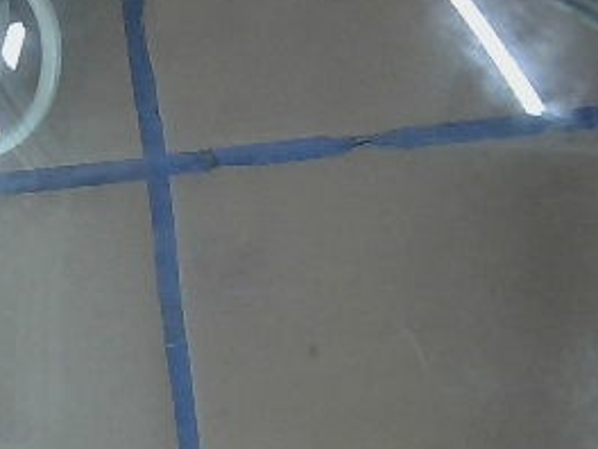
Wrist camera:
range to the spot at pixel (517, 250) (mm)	488
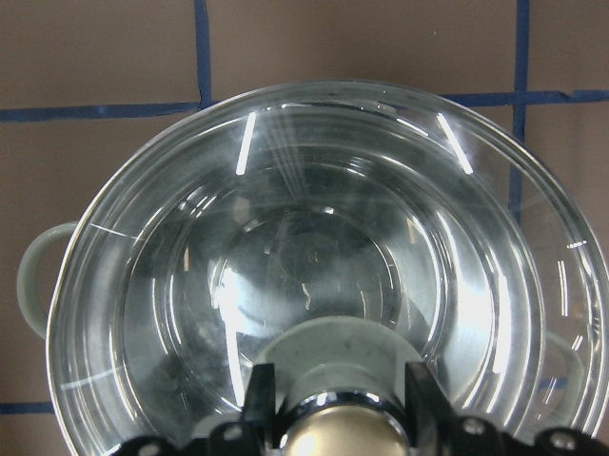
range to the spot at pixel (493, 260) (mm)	240
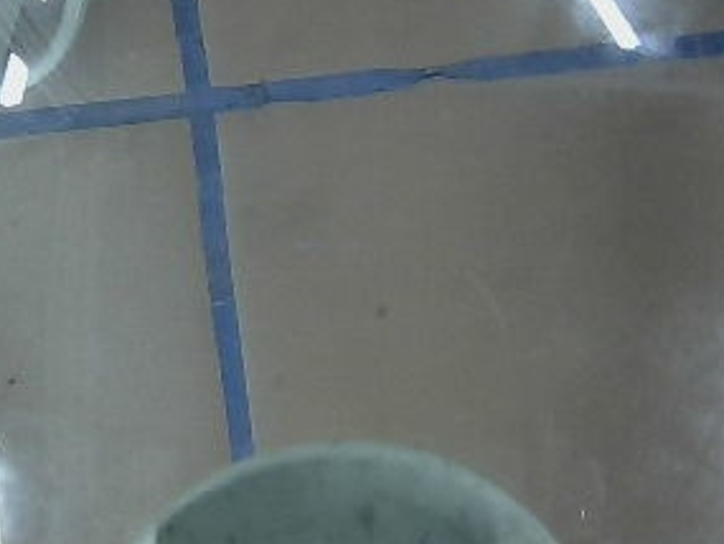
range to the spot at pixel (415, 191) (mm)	476
